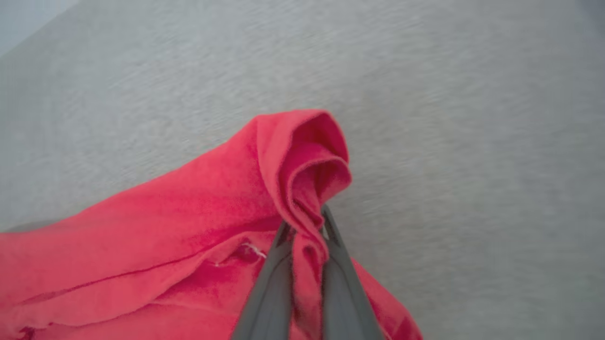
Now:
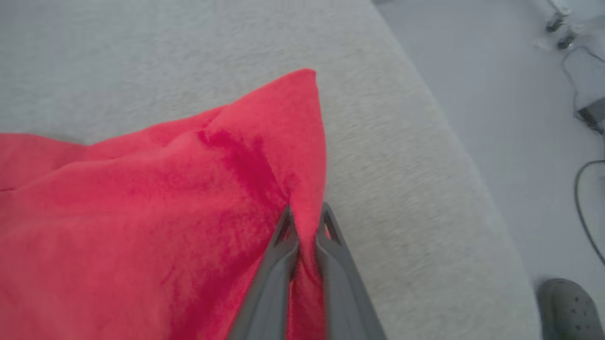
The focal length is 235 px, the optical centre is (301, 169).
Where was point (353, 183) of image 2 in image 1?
[504, 110]
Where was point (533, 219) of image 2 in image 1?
out of view
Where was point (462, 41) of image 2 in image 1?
out of view
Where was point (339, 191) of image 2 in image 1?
[485, 118]
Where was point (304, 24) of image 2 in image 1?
out of view
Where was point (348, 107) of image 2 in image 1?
[496, 22]
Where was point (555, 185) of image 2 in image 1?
out of view
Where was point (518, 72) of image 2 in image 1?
out of view
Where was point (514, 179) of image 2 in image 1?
out of view
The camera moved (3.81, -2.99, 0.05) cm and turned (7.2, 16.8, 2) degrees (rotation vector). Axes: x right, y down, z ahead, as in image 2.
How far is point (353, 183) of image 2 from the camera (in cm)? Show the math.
Match in image 1: (504, 110)
Lens distortion: too large to triangulate
Estimated depth ≈ 17.0 cm
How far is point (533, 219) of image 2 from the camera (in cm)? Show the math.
Match in image 1: out of view, so can't triangulate
Estimated depth ≈ 61.5 cm
